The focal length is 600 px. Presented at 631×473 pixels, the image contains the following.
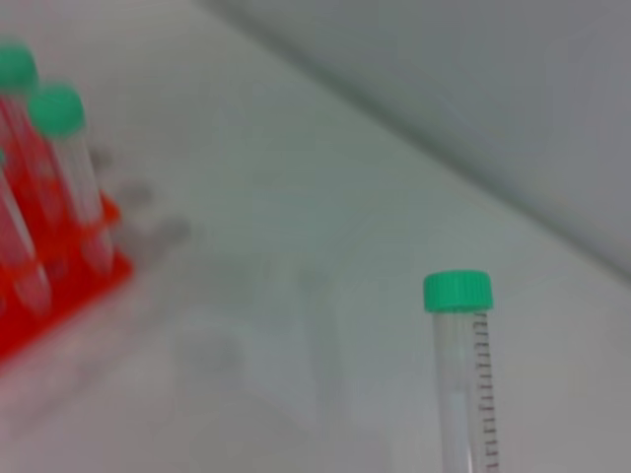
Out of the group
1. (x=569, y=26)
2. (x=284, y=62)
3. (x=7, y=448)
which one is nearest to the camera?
(x=7, y=448)

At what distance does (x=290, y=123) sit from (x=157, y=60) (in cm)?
10.7

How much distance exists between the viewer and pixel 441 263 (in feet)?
1.162

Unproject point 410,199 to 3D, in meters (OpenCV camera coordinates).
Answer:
(0.056, -0.025, 0.380)

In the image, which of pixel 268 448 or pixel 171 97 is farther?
pixel 171 97

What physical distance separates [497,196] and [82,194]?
26.2cm

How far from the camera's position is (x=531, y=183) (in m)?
0.414

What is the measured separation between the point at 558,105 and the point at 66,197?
0.967 feet

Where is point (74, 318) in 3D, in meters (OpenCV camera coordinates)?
(-0.125, 0.041, 0.303)

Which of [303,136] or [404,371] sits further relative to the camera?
[303,136]

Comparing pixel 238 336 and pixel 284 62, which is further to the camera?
pixel 284 62

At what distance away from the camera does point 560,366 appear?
13.10 inches

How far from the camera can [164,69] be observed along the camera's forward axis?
417 millimetres

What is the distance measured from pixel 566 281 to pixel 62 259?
0.949ft

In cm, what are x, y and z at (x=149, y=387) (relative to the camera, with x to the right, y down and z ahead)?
(-8.3, 7.2, 28.8)

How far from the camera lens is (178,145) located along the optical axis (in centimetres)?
37.8

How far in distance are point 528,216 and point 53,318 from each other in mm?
296

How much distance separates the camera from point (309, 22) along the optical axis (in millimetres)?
462

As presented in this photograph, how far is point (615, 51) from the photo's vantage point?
1.114 feet

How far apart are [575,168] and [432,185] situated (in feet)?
0.322

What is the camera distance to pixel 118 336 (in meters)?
0.300

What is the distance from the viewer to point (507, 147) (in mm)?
417

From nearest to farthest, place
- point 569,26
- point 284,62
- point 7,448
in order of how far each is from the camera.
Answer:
point 7,448
point 569,26
point 284,62
